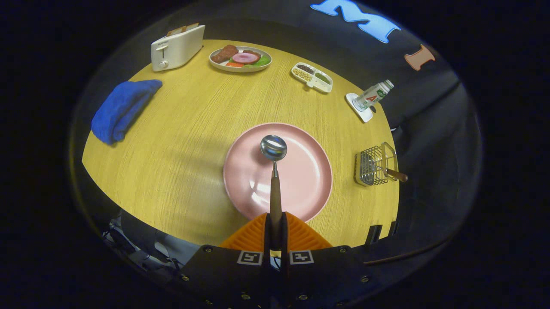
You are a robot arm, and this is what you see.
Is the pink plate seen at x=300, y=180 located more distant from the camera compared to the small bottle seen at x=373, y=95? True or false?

false

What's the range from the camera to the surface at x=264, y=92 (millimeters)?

about 314 millimeters

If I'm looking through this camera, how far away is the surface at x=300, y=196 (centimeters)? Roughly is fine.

about 25 centimeters

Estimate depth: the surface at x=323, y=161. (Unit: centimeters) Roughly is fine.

about 27 centimeters

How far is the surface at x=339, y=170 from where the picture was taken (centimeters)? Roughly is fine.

about 31 centimeters

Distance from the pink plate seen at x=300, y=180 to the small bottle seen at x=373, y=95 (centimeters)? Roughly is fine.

about 45 centimeters

